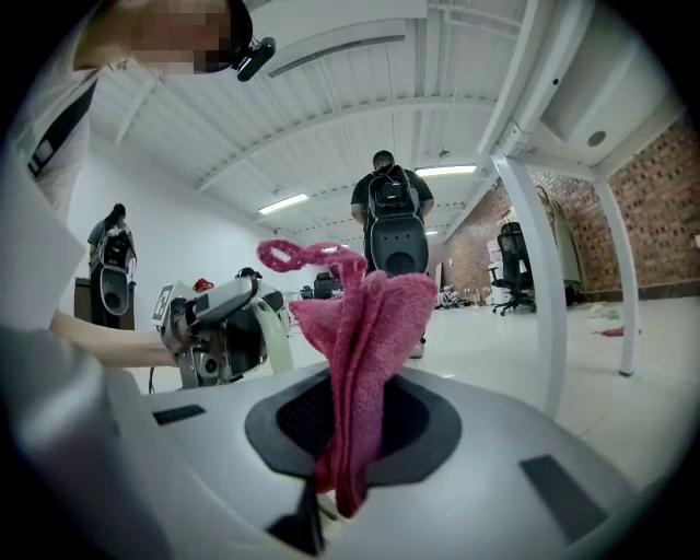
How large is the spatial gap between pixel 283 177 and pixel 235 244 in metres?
1.889

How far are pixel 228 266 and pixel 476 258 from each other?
242.93 inches

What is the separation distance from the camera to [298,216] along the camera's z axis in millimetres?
4392

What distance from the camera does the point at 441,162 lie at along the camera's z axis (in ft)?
8.800

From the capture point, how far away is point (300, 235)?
568.9cm

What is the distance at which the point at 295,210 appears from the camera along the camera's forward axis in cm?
388.5

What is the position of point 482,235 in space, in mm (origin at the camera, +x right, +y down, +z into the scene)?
(3203, -1082, 3424)

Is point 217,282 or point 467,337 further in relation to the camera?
point 217,282

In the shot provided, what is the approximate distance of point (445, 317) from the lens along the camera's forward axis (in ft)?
8.398

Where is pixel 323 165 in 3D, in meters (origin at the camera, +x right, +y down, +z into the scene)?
(-0.591, -2.145, 2.723)

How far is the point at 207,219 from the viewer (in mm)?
2580

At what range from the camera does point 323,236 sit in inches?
237.56

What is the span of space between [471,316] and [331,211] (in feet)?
13.513

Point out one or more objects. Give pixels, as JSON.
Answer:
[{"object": "pink cloth", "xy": [361, 328]}]

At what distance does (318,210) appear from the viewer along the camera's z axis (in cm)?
428.0

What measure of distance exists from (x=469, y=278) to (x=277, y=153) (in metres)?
5.706

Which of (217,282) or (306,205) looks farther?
(306,205)
